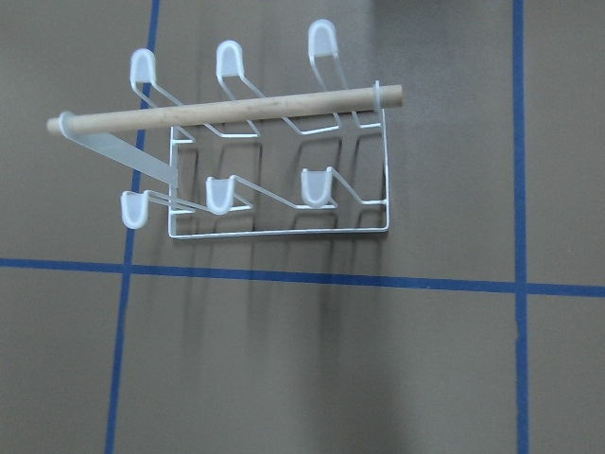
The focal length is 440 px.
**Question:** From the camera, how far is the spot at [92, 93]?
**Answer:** 51.7 cm

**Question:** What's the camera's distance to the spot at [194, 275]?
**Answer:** 46.2 cm

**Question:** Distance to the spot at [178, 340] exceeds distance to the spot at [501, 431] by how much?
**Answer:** 6.8 cm

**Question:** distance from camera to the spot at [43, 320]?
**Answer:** 48.9 cm

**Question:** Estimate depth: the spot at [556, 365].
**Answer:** 38.6 cm

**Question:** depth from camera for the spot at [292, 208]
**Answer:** 44.9 cm

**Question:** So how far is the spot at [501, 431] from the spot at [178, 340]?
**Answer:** 32.1 cm

